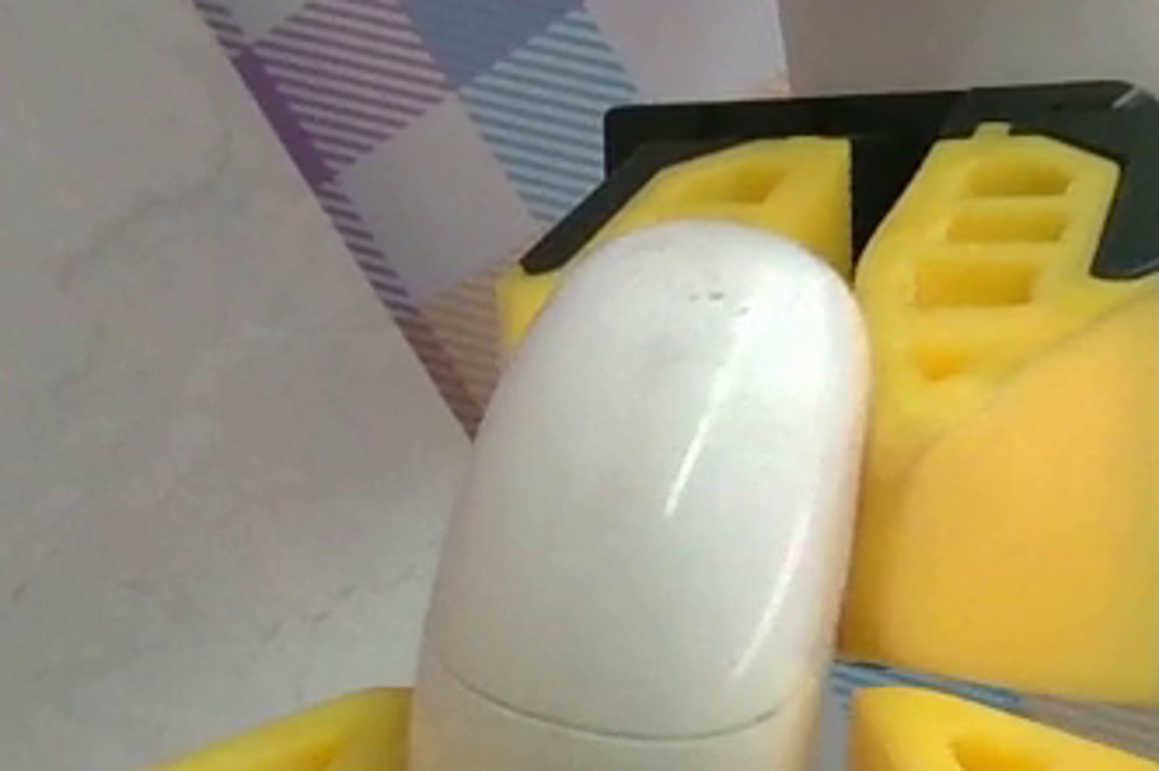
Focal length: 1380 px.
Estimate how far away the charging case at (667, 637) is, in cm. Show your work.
True span ~ 2.3 cm
Edge pixels: (434, 586), (826, 673)
Span in the image = sqrt((826 - 434)**2 + (673 - 586)**2) = 402 px
Depth = focal length * true span / span in the image = 1380 * 2.3 / 402 = 7.9 cm
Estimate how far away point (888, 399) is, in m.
0.10
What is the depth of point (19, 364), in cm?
47.9
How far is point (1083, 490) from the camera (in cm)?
10.2
